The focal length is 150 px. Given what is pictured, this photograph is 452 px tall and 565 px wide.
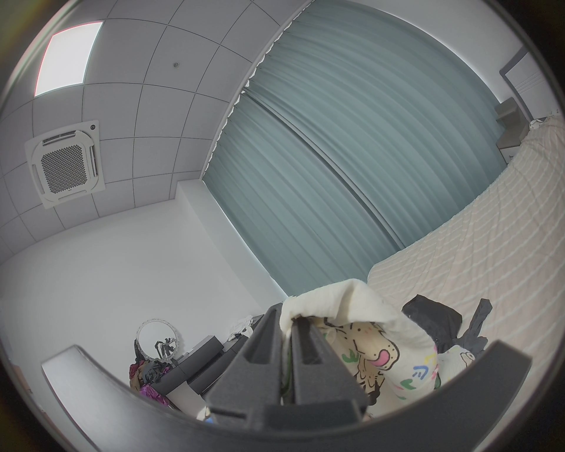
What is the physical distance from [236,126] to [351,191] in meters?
1.681

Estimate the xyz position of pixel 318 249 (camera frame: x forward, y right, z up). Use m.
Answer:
(1.650, 0.401, -0.268)

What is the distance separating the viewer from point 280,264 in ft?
6.584

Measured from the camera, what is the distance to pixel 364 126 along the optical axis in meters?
1.056

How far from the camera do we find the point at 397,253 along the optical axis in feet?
3.318

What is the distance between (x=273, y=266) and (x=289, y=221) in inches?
28.74

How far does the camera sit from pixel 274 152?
1.594 meters

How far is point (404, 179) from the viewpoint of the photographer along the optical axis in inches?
40.10

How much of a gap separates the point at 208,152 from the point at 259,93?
122.0cm

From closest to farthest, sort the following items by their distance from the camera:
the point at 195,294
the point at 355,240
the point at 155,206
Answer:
the point at 355,240 → the point at 195,294 → the point at 155,206

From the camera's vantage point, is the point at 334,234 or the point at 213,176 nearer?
the point at 334,234

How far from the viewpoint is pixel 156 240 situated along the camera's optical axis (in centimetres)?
178.7

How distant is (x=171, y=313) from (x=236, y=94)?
2865 mm

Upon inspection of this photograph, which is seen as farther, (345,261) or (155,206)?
(155,206)

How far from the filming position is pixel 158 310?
1.320 meters

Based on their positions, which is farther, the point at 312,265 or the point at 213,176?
the point at 213,176

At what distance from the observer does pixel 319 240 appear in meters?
1.610

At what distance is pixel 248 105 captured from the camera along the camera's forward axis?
1.583 metres

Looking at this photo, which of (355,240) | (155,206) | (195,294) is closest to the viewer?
(355,240)

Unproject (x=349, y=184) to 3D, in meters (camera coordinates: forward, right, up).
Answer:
(1.264, 0.602, 0.370)

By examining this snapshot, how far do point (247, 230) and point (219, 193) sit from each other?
30.91 inches

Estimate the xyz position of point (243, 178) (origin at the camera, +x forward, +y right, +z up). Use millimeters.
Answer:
(1955, -520, 635)

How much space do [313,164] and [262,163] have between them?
2.111ft
